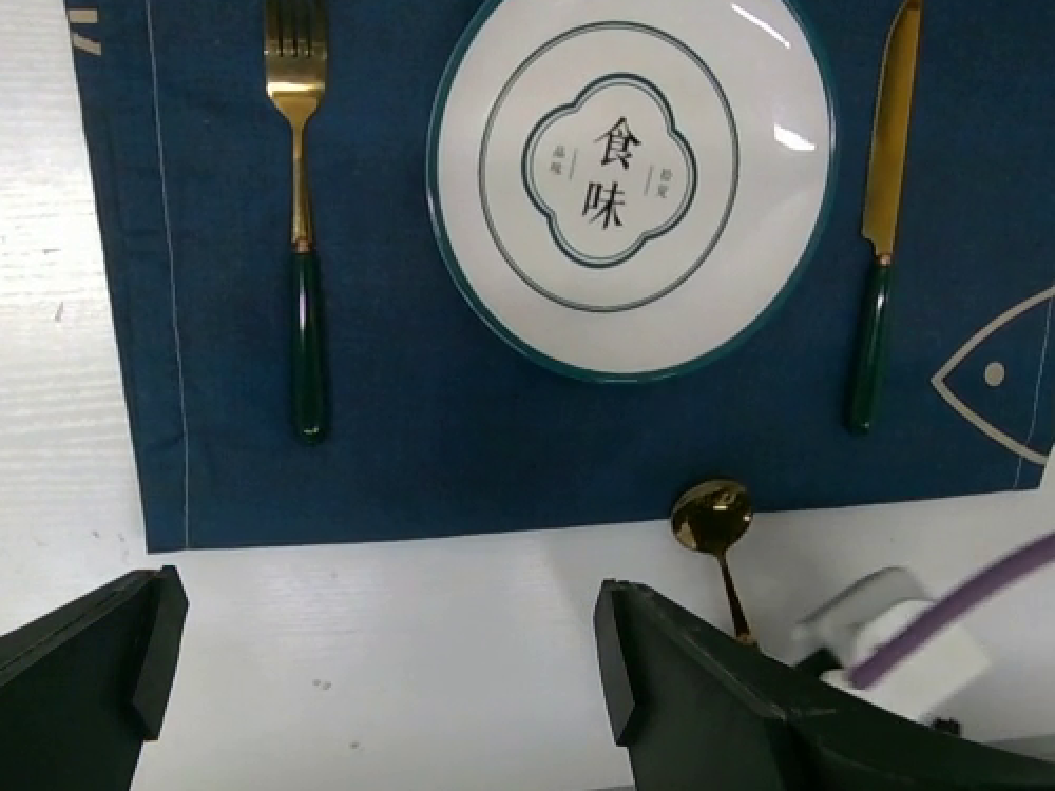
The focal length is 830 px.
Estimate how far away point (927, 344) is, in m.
0.40
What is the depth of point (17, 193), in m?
0.33
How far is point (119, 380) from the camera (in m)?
0.36
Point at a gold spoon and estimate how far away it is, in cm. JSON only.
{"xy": [710, 517], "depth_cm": 40.8}
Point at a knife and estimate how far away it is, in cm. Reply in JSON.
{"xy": [904, 43], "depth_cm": 36.0}
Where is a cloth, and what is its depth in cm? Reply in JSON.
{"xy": [456, 437], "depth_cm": 38.6}
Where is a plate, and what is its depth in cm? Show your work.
Location: (631, 142)
Opposite edges: (429, 184), (828, 184)
Apparent size = 828 - 429 = 399 px
True size ≈ 17.8 cm
Depth = focal length · true size / apparent size = 830 · 17.8 / 399 = 37.0 cm
